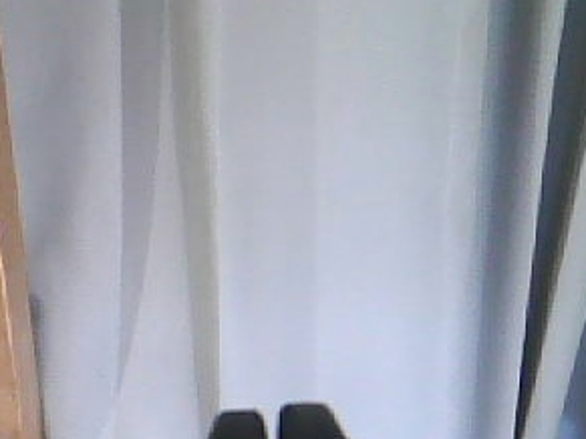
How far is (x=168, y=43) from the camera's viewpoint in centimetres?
84.3

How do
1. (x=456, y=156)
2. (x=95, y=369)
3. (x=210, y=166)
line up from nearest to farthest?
(x=210, y=166), (x=456, y=156), (x=95, y=369)

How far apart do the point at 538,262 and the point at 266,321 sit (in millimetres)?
325

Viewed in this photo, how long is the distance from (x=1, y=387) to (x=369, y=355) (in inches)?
13.26

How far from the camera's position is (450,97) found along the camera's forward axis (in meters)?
0.855

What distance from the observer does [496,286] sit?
3.385 ft

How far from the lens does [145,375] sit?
94.3cm

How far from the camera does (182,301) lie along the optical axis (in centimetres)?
90.9

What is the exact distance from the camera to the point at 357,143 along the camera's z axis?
0.873m

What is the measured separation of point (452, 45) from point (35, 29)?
0.352 meters

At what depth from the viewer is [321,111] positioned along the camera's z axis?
86.2 centimetres

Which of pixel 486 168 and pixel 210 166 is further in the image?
pixel 486 168

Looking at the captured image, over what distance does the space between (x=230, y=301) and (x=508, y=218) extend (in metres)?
0.309

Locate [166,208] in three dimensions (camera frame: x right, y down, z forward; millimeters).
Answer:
(-113, -10, 892)

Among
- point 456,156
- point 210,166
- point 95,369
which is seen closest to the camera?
point 210,166

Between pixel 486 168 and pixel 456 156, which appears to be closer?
pixel 456 156

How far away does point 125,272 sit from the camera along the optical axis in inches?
36.37

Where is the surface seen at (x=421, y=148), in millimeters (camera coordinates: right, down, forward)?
(113, -62, 872)

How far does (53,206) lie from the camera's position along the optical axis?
0.892m

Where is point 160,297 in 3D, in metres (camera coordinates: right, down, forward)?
(-0.123, 0.072, 0.921)

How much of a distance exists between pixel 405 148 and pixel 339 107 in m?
0.068

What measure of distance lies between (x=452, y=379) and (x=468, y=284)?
97mm
